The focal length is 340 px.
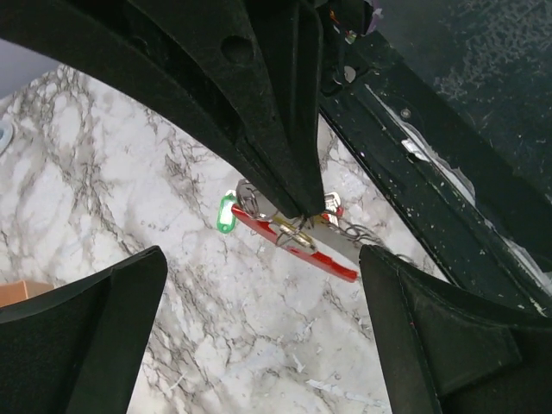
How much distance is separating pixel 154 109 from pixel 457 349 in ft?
0.33

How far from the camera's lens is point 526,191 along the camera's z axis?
355mm

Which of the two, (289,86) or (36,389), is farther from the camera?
(289,86)

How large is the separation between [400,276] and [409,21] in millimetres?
476

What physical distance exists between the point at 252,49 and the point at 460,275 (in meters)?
0.34

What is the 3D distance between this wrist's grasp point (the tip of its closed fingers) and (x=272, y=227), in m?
0.03

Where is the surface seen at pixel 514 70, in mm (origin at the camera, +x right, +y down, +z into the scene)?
(285, -171, 405)

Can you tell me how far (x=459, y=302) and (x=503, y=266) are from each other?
0.31 m

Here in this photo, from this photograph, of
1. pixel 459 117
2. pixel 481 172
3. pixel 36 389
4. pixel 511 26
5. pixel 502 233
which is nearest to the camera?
pixel 36 389

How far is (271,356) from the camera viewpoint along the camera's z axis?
0.35 m

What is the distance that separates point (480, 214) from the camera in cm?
35.6

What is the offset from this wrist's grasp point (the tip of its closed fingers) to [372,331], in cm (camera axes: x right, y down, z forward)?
(10.1, 10.3, 19.2)

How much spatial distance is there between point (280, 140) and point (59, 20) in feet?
0.21

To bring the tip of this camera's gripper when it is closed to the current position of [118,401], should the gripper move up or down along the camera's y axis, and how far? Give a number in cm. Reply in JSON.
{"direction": "down", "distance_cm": 4.0}

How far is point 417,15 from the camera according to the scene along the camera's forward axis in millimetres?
462

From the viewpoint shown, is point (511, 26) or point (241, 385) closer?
point (241, 385)

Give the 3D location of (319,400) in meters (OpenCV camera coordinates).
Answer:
(0.040, 0.186, 0.330)

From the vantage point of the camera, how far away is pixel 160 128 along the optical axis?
489 mm

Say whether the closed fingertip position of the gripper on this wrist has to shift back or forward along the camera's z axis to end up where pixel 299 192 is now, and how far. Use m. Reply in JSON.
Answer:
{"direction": "back", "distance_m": 0.021}

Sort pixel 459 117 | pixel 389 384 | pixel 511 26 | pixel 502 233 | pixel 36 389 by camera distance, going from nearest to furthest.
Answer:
pixel 36 389
pixel 389 384
pixel 502 233
pixel 459 117
pixel 511 26

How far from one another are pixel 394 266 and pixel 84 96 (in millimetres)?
596

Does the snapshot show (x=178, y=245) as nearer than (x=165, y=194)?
Yes

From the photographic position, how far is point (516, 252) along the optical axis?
33.7 cm

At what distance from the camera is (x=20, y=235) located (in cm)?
47.5

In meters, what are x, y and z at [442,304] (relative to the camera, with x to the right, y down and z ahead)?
(0.040, 0.023, 0.082)

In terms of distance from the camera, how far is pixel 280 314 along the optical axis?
1.199ft

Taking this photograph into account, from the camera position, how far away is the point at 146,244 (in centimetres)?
42.9
